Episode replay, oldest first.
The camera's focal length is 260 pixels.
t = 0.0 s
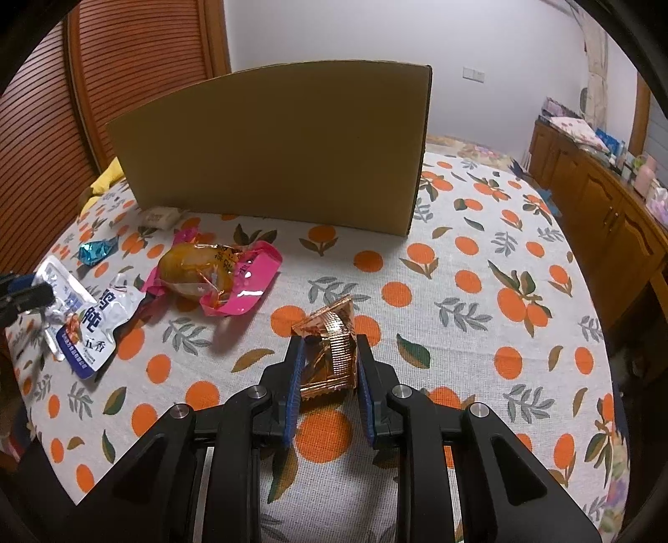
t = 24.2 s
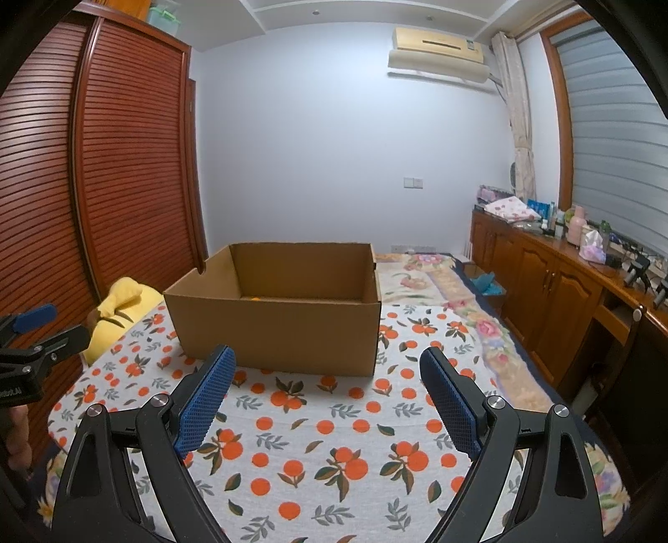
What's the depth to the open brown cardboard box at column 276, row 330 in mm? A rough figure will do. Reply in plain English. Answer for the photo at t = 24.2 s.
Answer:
The distance between the lens and the open brown cardboard box at column 276, row 330 is 313 mm.
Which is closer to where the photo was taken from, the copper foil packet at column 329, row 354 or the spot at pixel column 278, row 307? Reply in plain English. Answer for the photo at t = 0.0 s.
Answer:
Of the copper foil packet at column 329, row 354 and the spot at pixel column 278, row 307, the one in front from the camera's view is the copper foil packet at column 329, row 354.
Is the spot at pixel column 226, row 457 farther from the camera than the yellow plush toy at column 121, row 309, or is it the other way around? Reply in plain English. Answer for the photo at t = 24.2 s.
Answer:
Seen from the camera, of the spot at pixel column 226, row 457 and the yellow plush toy at column 121, row 309 the further one is the yellow plush toy at column 121, row 309.
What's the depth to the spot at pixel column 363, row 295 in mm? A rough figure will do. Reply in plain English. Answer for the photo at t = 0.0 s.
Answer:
The spot at pixel column 363, row 295 lies at roughly 151 mm from the camera.
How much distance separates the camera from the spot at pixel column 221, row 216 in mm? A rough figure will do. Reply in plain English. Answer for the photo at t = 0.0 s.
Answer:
The spot at pixel column 221, row 216 appears at a camera distance of 217 mm.
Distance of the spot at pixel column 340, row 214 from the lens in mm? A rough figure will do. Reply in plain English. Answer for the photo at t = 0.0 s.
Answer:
The camera sees the spot at pixel column 340, row 214 at a depth of 184 mm.
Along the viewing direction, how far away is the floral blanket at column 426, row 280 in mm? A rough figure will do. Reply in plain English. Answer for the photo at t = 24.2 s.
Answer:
The floral blanket at column 426, row 280 sits 1241 mm from the camera.
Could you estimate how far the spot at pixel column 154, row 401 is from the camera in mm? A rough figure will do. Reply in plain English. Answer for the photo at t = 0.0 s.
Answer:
The scene depth at the spot at pixel column 154, row 401 is 106 mm.
